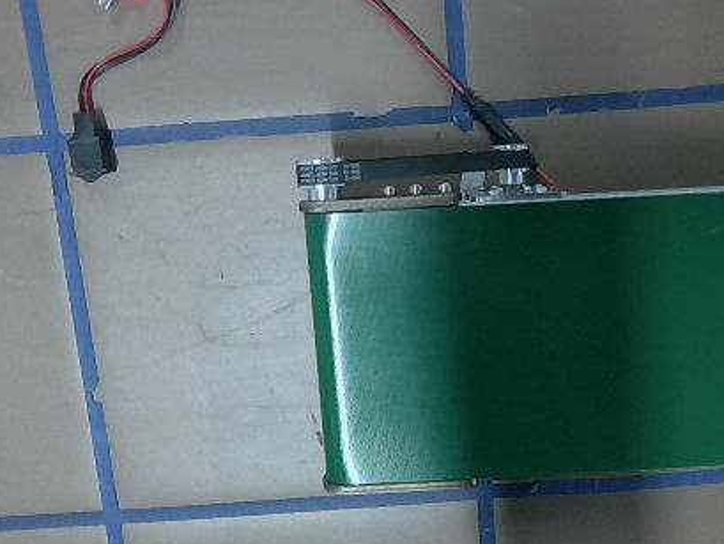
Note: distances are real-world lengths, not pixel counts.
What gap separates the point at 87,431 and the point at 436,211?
274 mm

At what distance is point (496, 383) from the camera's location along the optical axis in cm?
42.9

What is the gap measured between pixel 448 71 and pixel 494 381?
0.181 meters

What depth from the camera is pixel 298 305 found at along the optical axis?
0.506m

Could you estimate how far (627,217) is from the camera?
16.09 inches

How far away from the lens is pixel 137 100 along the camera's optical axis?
1.607 ft

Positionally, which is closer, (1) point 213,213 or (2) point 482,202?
(2) point 482,202

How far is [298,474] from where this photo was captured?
1.730 ft

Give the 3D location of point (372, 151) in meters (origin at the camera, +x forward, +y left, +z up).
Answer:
(0.485, -0.007, 0.071)

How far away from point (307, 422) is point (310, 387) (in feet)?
0.078

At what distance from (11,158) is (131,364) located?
14.0 centimetres

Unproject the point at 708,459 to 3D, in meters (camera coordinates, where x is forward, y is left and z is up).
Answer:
(0.430, -0.188, -0.102)

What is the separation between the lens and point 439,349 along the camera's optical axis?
42.8cm

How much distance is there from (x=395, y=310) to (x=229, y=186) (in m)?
0.138

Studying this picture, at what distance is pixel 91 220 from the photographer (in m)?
0.505

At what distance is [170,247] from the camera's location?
0.505 m

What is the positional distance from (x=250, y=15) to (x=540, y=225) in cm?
20.7

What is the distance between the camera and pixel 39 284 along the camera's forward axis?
51.5 cm

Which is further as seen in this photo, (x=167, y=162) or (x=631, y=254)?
(x=167, y=162)

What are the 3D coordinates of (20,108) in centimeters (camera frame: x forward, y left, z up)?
(49.5, 19.8, 9.4)

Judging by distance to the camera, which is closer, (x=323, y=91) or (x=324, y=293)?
(x=324, y=293)
